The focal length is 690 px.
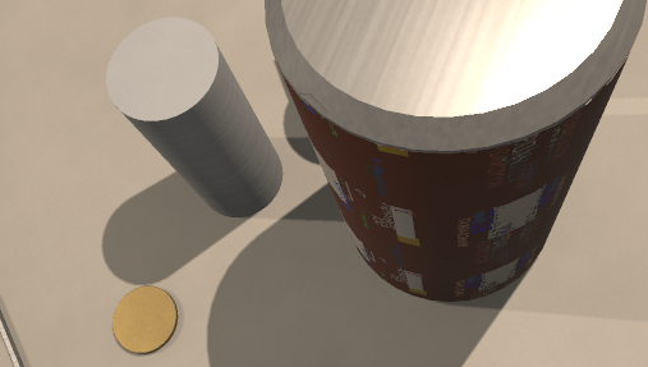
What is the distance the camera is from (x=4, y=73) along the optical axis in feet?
0.934

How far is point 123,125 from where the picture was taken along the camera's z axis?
0.265 metres

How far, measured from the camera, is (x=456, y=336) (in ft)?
0.704

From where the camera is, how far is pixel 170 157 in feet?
0.647

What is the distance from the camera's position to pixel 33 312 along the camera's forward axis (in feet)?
0.792

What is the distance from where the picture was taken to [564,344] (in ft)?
0.685

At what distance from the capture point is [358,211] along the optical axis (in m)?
0.161
